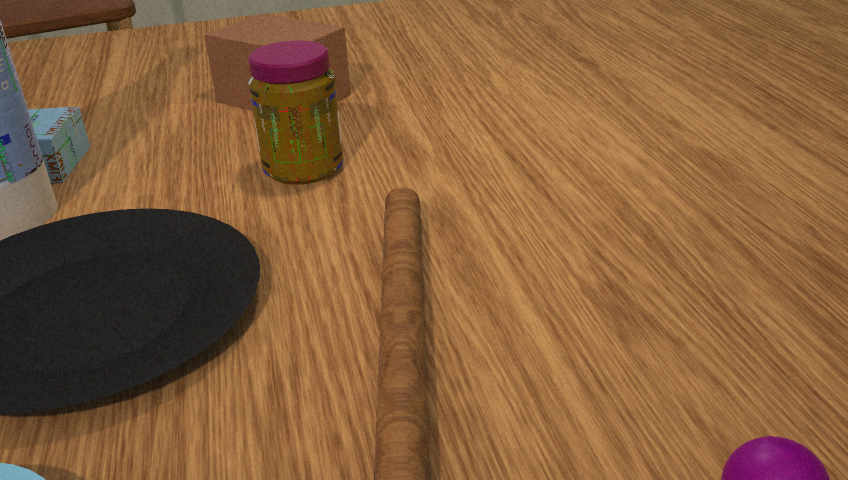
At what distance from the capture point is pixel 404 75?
0.86m

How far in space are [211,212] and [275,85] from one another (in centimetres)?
10.6

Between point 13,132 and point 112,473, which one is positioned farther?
point 13,132

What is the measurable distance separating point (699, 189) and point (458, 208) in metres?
0.18

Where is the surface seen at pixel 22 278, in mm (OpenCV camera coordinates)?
(-263, 25, 549)

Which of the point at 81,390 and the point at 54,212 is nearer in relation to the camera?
the point at 81,390

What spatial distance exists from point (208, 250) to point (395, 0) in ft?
2.15

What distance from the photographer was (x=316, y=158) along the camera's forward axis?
2.118ft

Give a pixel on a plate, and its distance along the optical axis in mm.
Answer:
(114, 302), 522 mm

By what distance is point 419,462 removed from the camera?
0.37 metres

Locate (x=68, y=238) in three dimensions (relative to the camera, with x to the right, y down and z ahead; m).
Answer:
(-0.246, -0.001, 0.580)

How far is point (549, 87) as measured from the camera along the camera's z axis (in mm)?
814

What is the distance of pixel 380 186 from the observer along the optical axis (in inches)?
25.58

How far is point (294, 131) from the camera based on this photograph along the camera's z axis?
2.066 ft

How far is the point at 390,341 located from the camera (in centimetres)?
44.2

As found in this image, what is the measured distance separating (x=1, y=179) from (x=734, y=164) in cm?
54.2

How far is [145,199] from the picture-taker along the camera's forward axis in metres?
0.65

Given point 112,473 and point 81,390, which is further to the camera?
point 81,390
